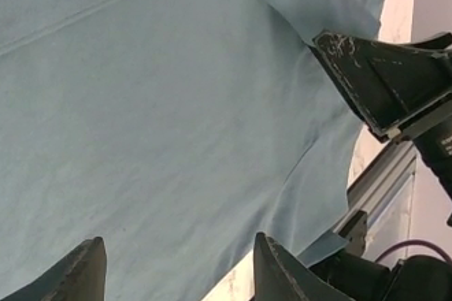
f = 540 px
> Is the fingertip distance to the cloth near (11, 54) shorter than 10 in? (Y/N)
Y
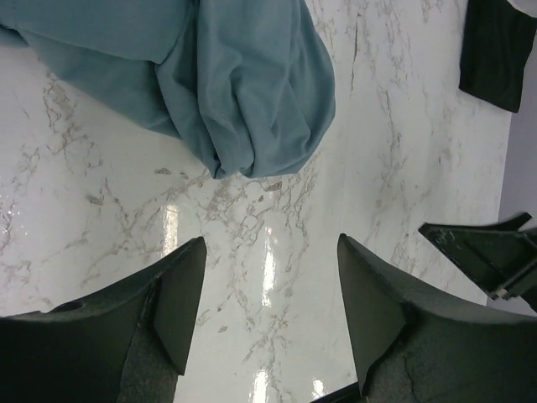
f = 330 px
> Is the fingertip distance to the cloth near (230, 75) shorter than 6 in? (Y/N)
N
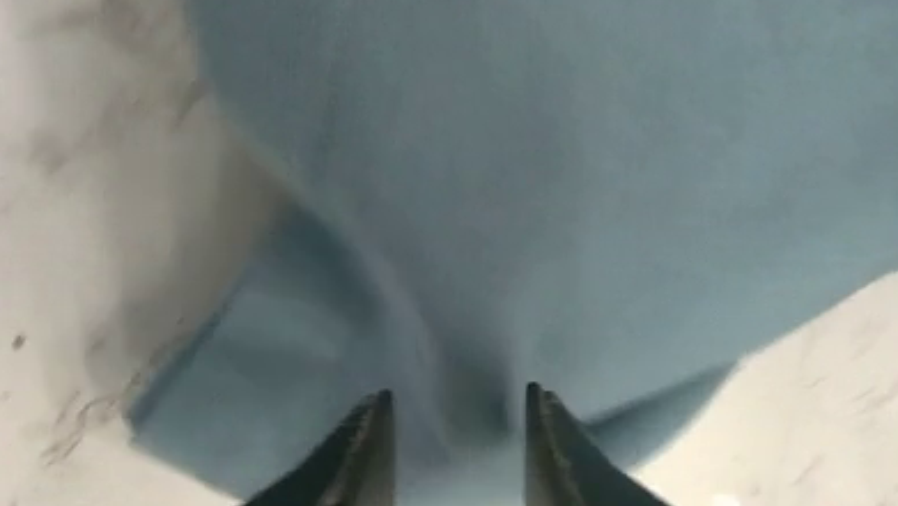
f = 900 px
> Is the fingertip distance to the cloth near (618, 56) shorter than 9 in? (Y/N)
Y
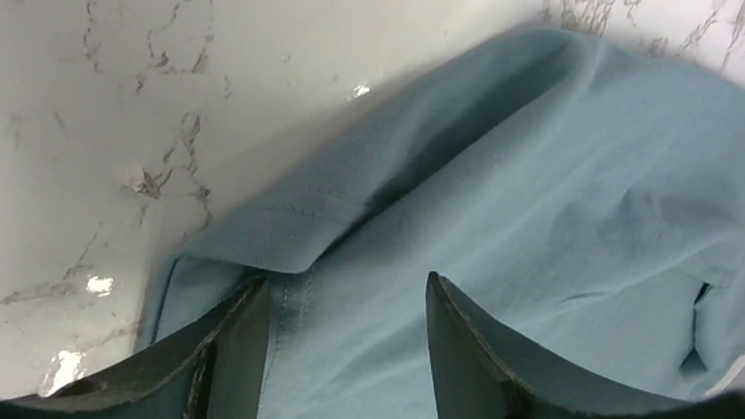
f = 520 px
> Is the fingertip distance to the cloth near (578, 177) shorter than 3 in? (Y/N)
N
